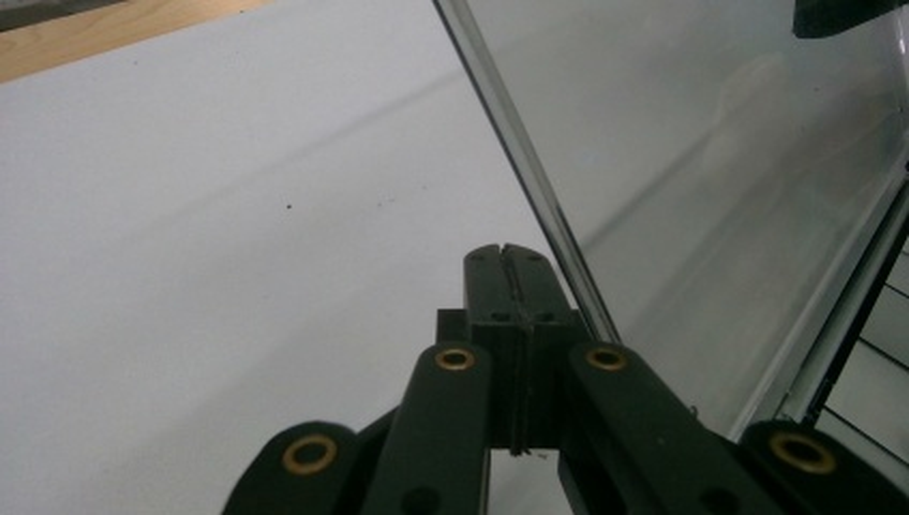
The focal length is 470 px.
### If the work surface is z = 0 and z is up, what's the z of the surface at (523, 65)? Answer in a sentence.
Its height is 0.0 cm.

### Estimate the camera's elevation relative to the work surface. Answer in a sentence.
It's 14.1 cm up.

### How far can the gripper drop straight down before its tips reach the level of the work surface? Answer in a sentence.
I'd estimate 4.7 cm.

